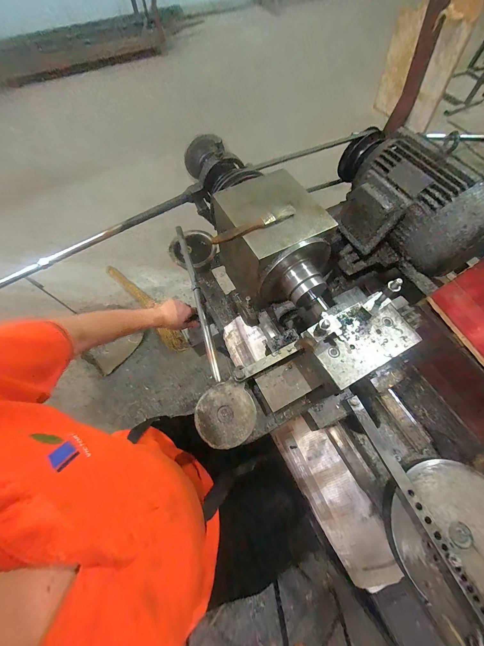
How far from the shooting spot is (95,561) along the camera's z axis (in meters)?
0.17

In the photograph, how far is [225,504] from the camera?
56.7 cm

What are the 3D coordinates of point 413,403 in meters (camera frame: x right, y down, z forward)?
(0.389, 0.182, 0.562)

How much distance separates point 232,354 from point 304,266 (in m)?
0.31

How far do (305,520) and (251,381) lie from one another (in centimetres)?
33.8

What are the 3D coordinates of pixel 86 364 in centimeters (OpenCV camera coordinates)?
(-86.9, 23.0, 138.1)

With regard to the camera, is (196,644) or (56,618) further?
(196,644)

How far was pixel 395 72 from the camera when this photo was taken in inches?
26.70

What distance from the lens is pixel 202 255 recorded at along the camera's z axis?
0.79 meters

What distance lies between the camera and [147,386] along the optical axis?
1332 mm

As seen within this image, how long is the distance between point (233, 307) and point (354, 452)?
44.2cm

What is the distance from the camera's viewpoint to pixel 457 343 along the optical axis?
0.47m

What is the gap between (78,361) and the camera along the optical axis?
1380mm

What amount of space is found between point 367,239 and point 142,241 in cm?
152.9

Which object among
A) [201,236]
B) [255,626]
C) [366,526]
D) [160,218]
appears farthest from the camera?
[160,218]

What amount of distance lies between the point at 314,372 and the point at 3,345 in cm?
43.2

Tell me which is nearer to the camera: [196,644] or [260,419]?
[260,419]

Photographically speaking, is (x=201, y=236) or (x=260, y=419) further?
(x=201, y=236)

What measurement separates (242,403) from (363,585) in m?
0.39

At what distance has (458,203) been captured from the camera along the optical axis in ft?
1.54

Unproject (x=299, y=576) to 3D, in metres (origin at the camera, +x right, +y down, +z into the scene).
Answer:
(0.235, 1.040, 1.017)

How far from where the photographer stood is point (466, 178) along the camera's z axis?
49.0cm

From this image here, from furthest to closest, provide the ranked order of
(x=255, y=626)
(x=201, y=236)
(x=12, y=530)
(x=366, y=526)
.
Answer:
(x=255, y=626) > (x=201, y=236) > (x=366, y=526) > (x=12, y=530)
